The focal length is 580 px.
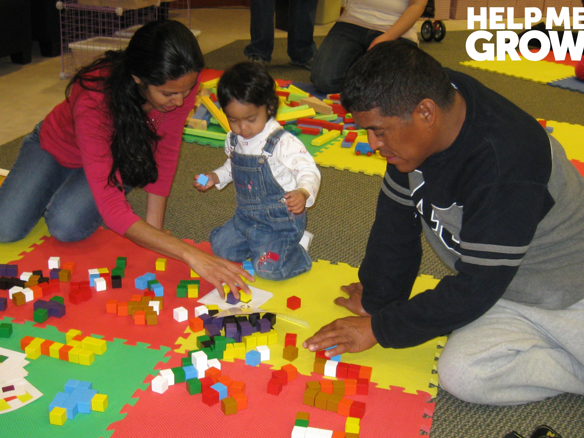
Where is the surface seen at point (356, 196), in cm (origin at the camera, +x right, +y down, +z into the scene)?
(32, -11, 288)

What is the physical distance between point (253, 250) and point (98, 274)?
57 centimetres

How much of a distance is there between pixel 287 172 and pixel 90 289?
2.67ft

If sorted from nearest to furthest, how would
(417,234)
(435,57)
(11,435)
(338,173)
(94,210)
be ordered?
1. (11,435)
2. (417,234)
3. (94,210)
4. (338,173)
5. (435,57)

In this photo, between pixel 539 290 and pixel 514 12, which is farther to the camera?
pixel 514 12

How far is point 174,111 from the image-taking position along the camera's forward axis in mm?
2264

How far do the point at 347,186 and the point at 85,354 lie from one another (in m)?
1.67

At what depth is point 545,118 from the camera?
4217mm

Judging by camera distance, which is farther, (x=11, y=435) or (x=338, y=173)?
(x=338, y=173)

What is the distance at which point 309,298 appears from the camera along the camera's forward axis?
2085 mm

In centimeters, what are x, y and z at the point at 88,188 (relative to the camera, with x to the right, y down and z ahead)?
(-84, -12, 238)

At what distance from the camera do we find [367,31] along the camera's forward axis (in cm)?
423

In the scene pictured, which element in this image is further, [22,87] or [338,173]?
[22,87]

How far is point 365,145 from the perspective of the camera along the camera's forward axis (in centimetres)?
339

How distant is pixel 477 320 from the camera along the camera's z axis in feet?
5.65

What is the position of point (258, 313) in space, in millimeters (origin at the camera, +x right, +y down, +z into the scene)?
(-109, 308, 1891)

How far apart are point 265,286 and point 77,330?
0.68m

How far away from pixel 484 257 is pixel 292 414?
649 millimetres

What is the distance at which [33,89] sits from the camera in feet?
13.7

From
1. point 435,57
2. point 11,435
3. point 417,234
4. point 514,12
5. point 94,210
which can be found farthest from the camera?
point 514,12

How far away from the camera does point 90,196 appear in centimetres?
236

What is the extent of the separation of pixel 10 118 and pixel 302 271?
7.87 feet

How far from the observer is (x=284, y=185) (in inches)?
86.1
